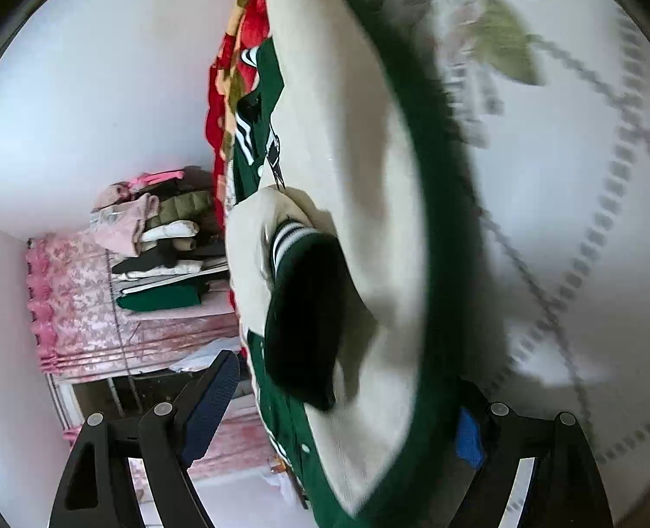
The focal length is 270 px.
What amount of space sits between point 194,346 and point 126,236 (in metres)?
1.02

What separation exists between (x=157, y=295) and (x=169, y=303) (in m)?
0.11

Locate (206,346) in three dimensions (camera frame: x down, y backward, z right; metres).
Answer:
(0.657, -1.939, -0.969)

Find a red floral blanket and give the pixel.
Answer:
(219,99)

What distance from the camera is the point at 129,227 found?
56.08 inches

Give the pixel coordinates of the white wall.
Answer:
(95, 95)

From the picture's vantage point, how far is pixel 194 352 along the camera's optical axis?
6.237 feet

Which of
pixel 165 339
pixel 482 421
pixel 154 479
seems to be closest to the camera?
pixel 154 479

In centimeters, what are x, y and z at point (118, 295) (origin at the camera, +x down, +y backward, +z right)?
(21.1, -160.3, -160.1)

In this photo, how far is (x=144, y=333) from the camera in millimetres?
1732

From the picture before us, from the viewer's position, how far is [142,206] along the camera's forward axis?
145.7 cm

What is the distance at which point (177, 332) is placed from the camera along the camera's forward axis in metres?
1.84

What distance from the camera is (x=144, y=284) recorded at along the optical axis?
1636 millimetres

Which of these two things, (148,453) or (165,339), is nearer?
(148,453)

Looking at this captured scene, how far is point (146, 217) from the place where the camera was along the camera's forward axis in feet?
4.89

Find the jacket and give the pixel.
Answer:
[436, 255]

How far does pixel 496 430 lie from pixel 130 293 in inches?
86.89

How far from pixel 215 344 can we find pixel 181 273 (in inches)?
26.69

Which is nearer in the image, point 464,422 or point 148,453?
point 148,453

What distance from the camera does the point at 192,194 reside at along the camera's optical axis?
1656 millimetres
